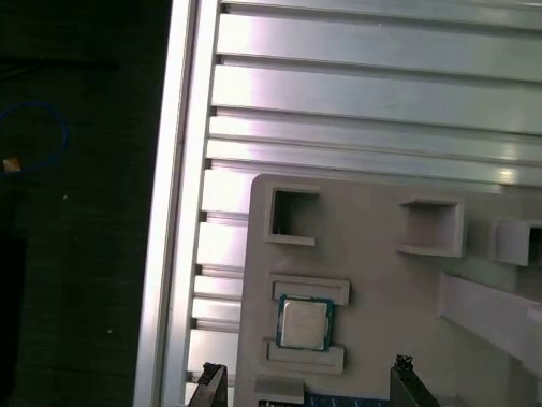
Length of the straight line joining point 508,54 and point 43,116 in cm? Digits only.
124.7
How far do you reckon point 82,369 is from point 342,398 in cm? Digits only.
111.2
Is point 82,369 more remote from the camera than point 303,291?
yes
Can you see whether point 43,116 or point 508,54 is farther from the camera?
point 43,116
